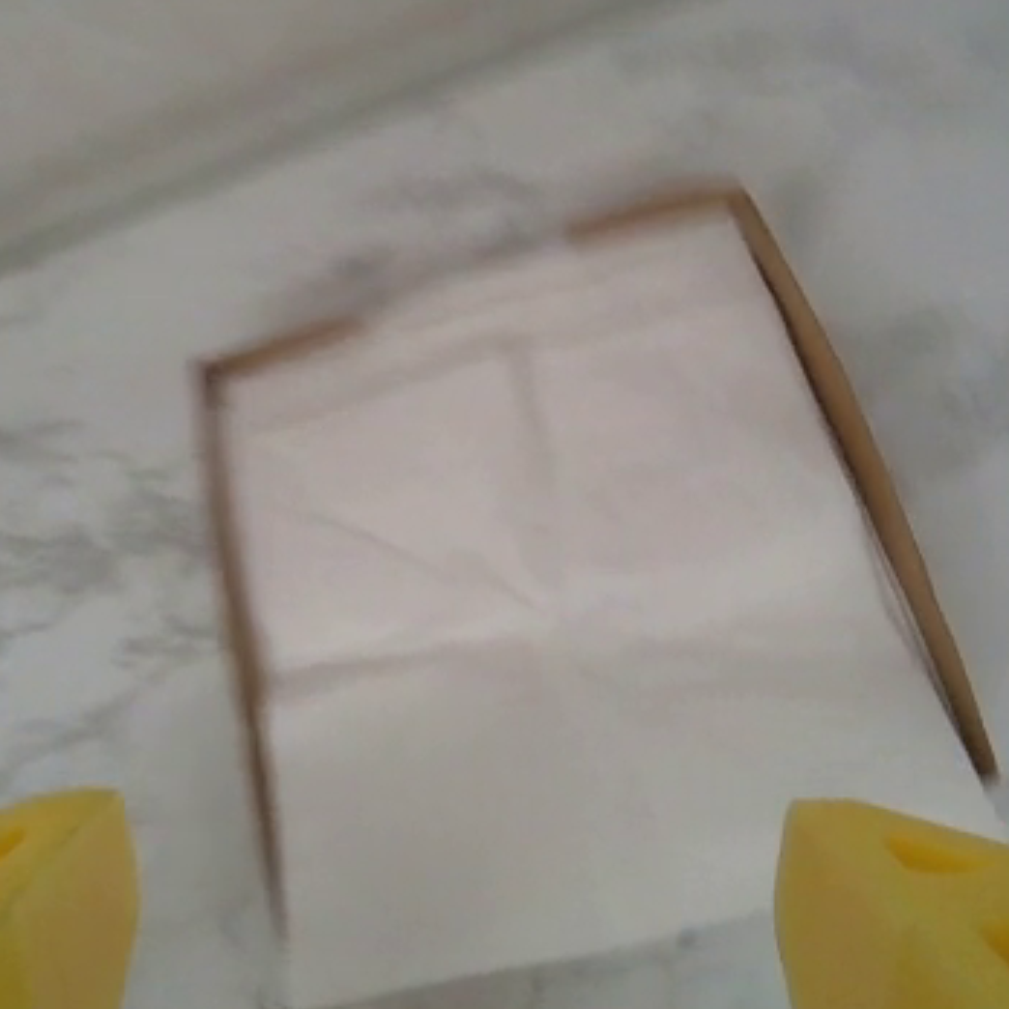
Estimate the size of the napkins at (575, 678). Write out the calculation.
Real size ≈ 22.9 cm
Edges: (443, 280), (662, 938)
Size in pixels = √((662 − 443)² + (938 − 280)²) = 693 px
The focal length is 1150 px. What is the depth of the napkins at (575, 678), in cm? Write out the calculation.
Distance = focal length × real size / size in pixels = 1150 × 22.9 / 693 = 38.0 cm
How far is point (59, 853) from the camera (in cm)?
7.8
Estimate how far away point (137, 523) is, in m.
0.462
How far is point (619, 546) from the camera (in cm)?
36.8
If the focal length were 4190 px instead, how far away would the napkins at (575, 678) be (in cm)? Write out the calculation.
Distance = focal length × real size / size in pixels = 4190 × 22.9 / 693 = 138.5 cm
